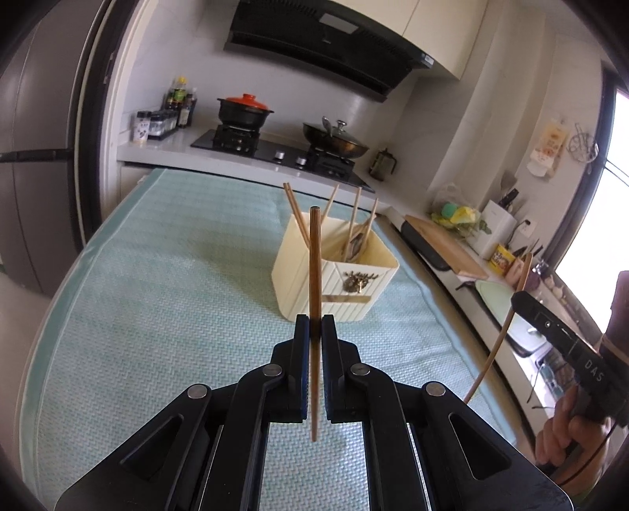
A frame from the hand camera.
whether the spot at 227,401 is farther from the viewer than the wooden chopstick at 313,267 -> nope
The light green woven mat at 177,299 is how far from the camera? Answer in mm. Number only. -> 318
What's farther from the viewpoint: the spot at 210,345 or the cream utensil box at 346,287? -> cream utensil box at 346,287
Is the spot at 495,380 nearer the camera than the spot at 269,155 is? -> yep
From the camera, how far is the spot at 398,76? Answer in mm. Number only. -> 928
